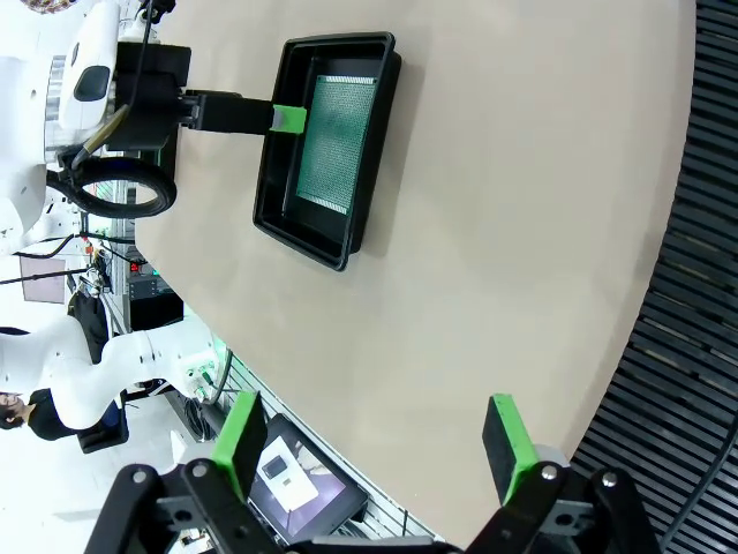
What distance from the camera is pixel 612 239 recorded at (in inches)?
8.22

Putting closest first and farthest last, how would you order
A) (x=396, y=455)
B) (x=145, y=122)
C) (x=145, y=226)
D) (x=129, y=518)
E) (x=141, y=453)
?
(x=129, y=518)
(x=145, y=122)
(x=396, y=455)
(x=145, y=226)
(x=141, y=453)

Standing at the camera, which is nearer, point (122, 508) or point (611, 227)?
point (122, 508)

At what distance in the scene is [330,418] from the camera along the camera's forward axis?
412 millimetres

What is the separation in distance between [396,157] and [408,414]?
0.210 metres

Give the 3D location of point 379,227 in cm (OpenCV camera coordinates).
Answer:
(0.9, -4.9, 33.2)

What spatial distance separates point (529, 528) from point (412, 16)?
0.335 meters

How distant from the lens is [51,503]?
184.9 cm

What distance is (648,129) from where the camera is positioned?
0.596 ft

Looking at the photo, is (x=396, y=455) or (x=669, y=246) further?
(x=396, y=455)

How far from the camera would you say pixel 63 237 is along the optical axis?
1487 mm

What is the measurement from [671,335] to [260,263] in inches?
16.19

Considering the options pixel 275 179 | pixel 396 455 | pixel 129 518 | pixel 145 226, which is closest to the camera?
pixel 129 518

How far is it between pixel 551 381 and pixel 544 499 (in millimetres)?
184

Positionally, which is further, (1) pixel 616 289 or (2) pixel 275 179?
(2) pixel 275 179

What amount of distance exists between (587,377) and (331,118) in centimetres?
29.7

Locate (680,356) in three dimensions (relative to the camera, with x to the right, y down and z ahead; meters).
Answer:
(0.164, 0.035, 0.171)

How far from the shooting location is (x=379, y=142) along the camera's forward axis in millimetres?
310

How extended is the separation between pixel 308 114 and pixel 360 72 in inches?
2.95

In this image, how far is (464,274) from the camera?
0.931 ft

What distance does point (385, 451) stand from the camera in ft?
1.186

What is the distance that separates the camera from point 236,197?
0.487m

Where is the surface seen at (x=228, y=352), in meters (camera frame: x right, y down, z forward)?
(-0.297, 0.136, 0.840)
